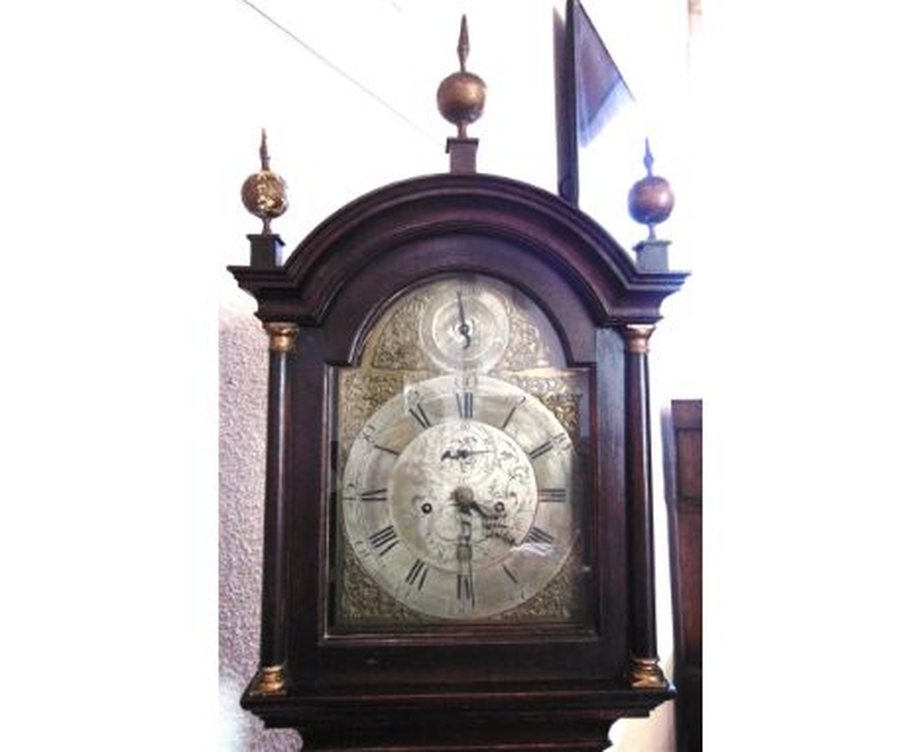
### How far back from the lens is the spired finial at (461, 89)?
92.9 centimetres

### I need the actual distance from the spired finial at (461, 89) to the engraved spandrel at (402, 337), not the on-screen one.
31.6 centimetres

### Tell me which of point (351, 63) and the engraved spandrel at (402, 337) is more distant from the lens.
point (351, 63)

### Any idea how far point (390, 408) is from the clock dial at (461, 497)?
13.8 centimetres

### Nearer to camera: point (378, 292), or point (241, 353)?
point (378, 292)

